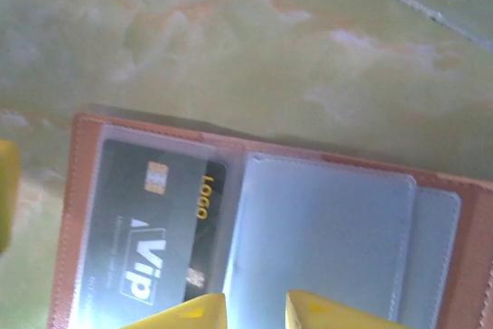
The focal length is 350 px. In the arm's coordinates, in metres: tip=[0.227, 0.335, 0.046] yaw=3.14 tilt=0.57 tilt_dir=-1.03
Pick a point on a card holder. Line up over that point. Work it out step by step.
Card holder: pixel (461, 249)
Spot straight below the gripper: (279, 282)
Gap right in the picture ≈ 0.056 m
Gap up in the picture ≈ 0.011 m
Picture right, in the arm's axes = (cos(yaw), sin(yaw)) = (cos(3.14), sin(3.14)) = (-1.000, 0.002)
Picture up, in the arm's axes = (-sin(yaw), cos(yaw)) = (-0.002, -1.000)
Move = gap right * picture right + gap up * picture up = 0.056 * (-1.000, 0.002) + 0.011 * (-0.002, -1.000) = (-0.056, -0.011) m
New position = tip + move = (0.227, 0.335) + (-0.056, -0.011) = (0.171, 0.324) m
Length of the move = sqrt((-0.056)^2 + (-0.011)^2) = 0.057 m
Lined up already (within 0.02 m)? 0.057 >= 0.02, so no
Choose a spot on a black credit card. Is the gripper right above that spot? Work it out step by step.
Black credit card: pixel (144, 228)
Spot straight below the gripper: (279, 282)
Gap right in the picture ≈ -0.050 m
Gap up in the picture ≈ 0.018 m
Picture right, in the arm's axes = (cos(yaw), sin(yaw)) = (cos(3.14), sin(3.14)) = (-1.000, 0.002)
Picture up, in the arm's axes = (-sin(yaw), cos(yaw)) = (-0.002, -1.000)
Move = gap right * picture right + gap up * picture up = -0.050 * (-1.000, 0.002) + 0.018 * (-0.002, -1.000) = (0.050, -0.018) m
New position = tip + move = (0.227, 0.335) + (0.050, -0.018) = (0.277, 0.317) m
Length of the move = sqrt(0.050^2 + (-0.018)^2) = 0.053 m
Lined up (within 0.02 m)? 0.053 >= 0.02, so no
